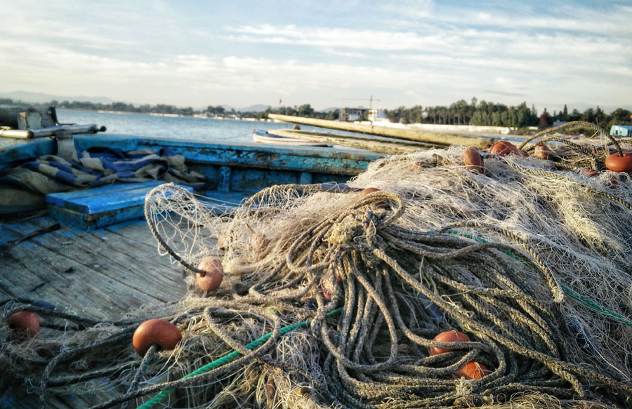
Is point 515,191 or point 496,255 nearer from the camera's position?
point 496,255

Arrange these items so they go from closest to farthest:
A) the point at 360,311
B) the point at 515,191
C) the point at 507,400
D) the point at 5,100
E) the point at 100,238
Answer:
the point at 507,400 → the point at 360,311 → the point at 515,191 → the point at 100,238 → the point at 5,100

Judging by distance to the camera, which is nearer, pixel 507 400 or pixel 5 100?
pixel 507 400

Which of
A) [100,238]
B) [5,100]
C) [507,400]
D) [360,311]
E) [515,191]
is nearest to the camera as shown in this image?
[507,400]

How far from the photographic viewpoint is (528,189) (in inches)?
101

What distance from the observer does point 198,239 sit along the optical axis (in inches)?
131

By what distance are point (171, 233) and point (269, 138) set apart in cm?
601

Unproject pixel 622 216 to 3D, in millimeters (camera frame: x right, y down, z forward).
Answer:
(1749, 68, 2395)

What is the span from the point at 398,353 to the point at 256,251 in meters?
1.02

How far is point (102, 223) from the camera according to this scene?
3453 millimetres

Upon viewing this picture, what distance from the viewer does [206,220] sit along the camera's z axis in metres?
2.37

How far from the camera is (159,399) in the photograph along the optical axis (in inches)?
55.2

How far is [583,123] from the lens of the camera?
2.84 m

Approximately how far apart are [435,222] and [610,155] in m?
1.63

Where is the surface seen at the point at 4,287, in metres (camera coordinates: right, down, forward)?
(-1.78, 0.48, 2.39)

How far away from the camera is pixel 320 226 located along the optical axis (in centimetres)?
214

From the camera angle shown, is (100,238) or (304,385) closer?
(304,385)

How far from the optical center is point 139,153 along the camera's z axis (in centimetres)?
488

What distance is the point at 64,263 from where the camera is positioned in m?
2.77

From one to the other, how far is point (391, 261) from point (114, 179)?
339 cm

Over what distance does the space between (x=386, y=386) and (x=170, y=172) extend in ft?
13.0

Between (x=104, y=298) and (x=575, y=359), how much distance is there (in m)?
2.32

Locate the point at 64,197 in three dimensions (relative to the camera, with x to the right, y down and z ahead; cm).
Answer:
(-211, -6, 351)
